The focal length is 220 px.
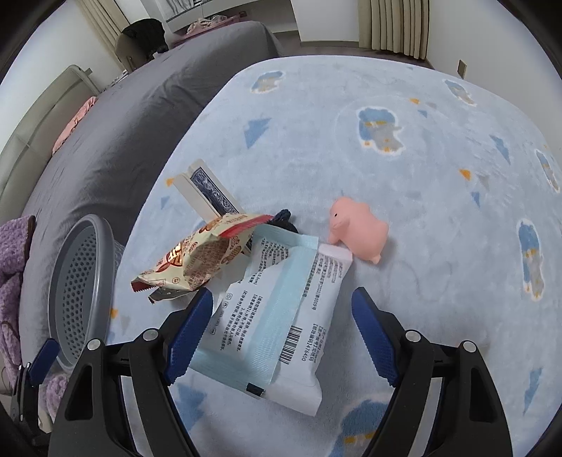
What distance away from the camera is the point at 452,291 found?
0.417 ft

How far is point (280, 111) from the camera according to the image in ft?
0.806

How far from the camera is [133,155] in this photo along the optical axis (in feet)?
1.352

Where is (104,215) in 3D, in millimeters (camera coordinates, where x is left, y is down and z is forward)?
(415, -58, 376)

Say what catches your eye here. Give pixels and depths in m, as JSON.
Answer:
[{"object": "card box", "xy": [210, 193], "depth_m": 0.138}, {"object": "beige snack wrapper", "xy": [200, 256], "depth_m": 0.119}, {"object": "pink toy pig", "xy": [358, 232], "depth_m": 0.136}, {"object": "light blue blanket", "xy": [386, 140], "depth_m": 0.194}]

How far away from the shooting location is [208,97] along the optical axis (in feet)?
1.872

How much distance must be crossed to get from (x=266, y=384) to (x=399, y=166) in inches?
8.13

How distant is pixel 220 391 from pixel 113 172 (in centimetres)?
50.6

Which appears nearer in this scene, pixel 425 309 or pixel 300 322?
pixel 300 322

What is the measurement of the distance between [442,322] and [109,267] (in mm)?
344

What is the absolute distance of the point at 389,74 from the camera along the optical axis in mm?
247

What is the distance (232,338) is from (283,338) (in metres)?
0.026

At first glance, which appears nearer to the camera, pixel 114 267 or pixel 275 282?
pixel 275 282

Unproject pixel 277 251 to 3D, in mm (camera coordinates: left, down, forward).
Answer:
(3, 7, 137)

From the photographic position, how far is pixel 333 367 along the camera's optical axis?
130 mm

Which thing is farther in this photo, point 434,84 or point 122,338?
point 434,84

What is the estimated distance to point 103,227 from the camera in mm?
225

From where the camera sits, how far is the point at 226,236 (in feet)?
0.366
